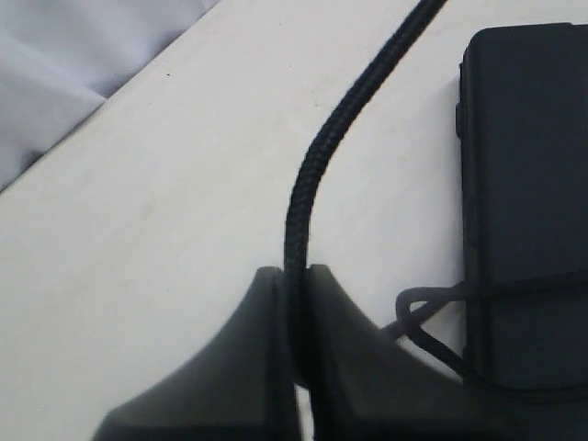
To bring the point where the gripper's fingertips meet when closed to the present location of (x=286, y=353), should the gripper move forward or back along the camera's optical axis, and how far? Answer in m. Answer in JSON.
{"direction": "back", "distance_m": 0.044}

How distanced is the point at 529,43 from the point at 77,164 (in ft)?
1.253

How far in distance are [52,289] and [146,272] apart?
0.298 feet

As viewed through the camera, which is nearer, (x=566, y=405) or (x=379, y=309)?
(x=566, y=405)

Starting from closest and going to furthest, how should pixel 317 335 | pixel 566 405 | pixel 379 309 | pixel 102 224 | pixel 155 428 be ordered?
pixel 155 428 → pixel 317 335 → pixel 566 405 → pixel 379 309 → pixel 102 224

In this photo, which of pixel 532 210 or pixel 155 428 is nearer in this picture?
pixel 155 428

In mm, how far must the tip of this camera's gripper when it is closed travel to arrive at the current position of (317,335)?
39

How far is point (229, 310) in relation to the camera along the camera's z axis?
356 millimetres

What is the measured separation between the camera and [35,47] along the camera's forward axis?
34.6 centimetres

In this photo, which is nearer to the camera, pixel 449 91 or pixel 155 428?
pixel 155 428

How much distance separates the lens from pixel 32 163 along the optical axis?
0.437 metres

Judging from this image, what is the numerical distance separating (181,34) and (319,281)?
393 millimetres

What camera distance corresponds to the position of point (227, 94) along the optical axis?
0.405m

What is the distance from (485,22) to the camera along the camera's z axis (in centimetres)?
36.0

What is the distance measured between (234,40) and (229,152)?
0.354ft

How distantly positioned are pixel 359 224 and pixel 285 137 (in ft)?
0.321

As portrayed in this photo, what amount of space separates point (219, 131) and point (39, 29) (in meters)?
0.151

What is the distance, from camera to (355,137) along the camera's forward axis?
364mm

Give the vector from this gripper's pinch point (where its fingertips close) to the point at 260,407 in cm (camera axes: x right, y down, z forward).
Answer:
(-0.6, -0.6, -6.4)

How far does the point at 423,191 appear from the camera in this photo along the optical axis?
1.116ft

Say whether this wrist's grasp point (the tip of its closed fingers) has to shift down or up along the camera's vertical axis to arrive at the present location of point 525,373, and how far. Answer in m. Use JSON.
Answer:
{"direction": "down", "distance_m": 0.060}

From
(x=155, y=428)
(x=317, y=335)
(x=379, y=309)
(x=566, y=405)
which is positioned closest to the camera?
(x=155, y=428)

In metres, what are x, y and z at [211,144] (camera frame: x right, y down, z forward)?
(-0.071, -0.049, 0.396)

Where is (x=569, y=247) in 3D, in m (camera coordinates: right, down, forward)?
(0.152, 0.026, 0.251)

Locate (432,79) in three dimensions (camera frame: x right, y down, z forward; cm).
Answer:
(11.1, -9.5, 35.9)

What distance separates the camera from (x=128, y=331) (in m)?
0.373

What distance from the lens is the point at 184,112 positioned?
0.412m
